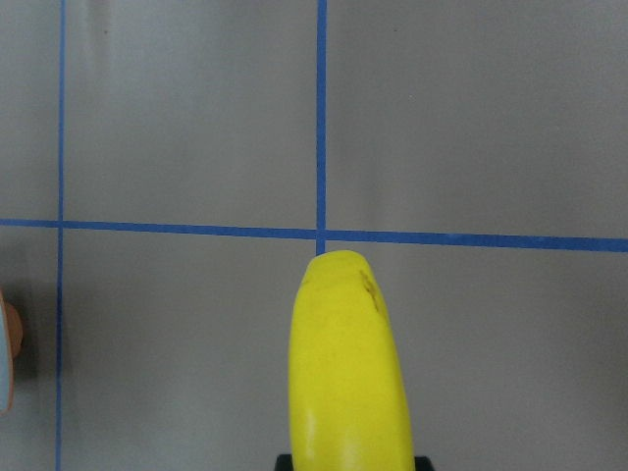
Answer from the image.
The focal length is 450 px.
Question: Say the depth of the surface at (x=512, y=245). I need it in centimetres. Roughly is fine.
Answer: 37cm.

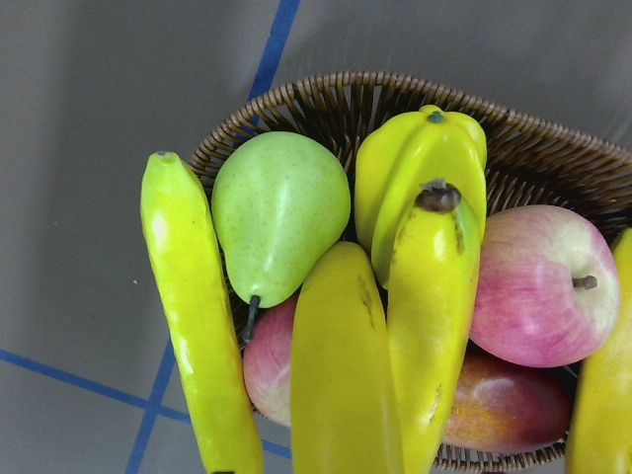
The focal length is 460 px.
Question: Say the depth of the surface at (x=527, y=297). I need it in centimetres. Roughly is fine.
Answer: 21cm.

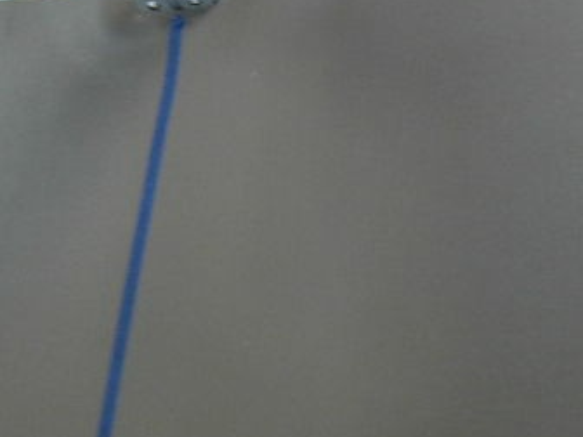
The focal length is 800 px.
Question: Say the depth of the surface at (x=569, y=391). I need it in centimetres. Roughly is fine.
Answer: 40cm.

